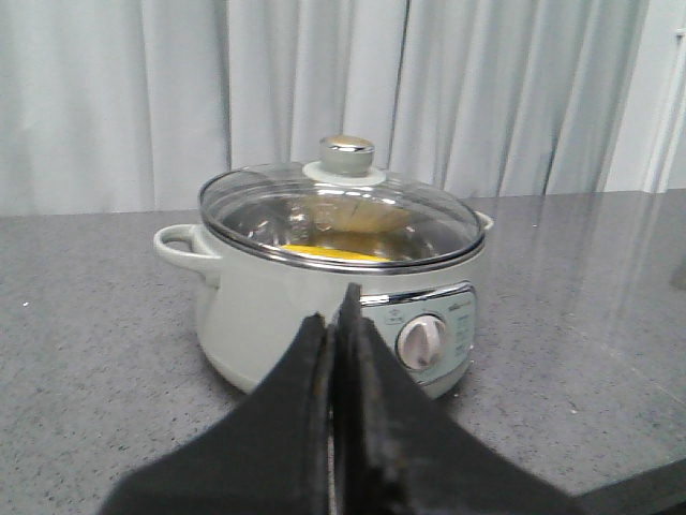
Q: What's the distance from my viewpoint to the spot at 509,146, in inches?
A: 41.4
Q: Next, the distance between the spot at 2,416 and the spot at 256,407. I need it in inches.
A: 15.8
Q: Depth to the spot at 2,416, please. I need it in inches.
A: 15.1
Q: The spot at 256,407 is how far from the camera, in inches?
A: 3.1
